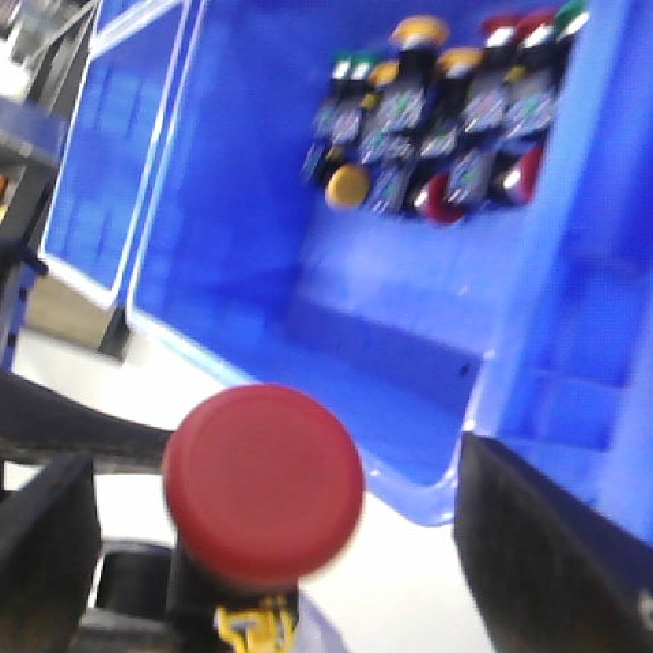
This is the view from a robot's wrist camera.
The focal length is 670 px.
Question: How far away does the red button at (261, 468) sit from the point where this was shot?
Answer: 12.5cm.

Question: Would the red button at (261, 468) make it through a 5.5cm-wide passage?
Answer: Yes.

